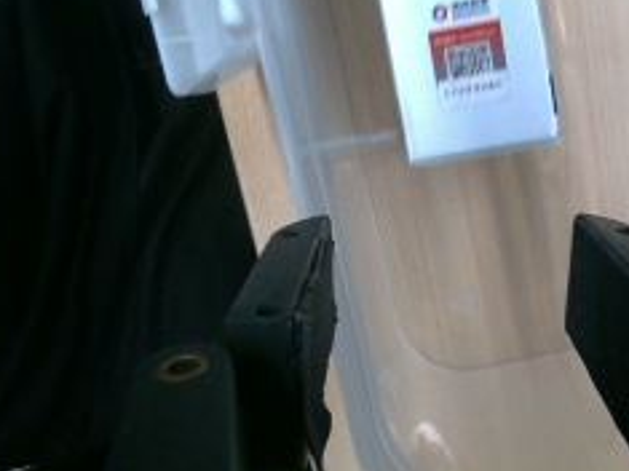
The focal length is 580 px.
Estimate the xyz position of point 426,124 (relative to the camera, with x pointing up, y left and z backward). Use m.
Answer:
(0.025, -0.026, -0.129)

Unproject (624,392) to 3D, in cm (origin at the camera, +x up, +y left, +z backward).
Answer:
(-2.3, -4.4, -7.8)

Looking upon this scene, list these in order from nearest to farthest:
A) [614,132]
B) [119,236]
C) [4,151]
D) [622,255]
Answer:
[622,255], [614,132], [4,151], [119,236]

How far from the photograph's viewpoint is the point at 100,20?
281mm

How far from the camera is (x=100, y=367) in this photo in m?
0.312

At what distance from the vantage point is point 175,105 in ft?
0.974

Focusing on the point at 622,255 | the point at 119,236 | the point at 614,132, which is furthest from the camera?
the point at 119,236

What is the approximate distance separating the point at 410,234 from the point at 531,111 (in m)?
0.102

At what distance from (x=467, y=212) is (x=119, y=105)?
0.567 ft

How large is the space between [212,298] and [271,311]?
0.233m

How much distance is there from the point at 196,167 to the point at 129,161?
0.100 ft

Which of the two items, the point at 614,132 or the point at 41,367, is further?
the point at 41,367

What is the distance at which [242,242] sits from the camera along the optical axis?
0.988 ft

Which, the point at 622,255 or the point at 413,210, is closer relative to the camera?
the point at 622,255

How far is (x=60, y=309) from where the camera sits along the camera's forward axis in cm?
29.0

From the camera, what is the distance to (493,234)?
0.705ft

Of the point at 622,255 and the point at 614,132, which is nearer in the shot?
the point at 622,255

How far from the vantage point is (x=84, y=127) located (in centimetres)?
27.4

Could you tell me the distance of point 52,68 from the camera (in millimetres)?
261

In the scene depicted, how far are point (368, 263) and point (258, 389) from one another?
0.499 feet

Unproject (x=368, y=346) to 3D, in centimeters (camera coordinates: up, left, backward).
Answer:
(-4.4, -2.2, -23.0)

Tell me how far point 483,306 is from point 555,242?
0.037m

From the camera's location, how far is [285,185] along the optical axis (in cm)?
22.6
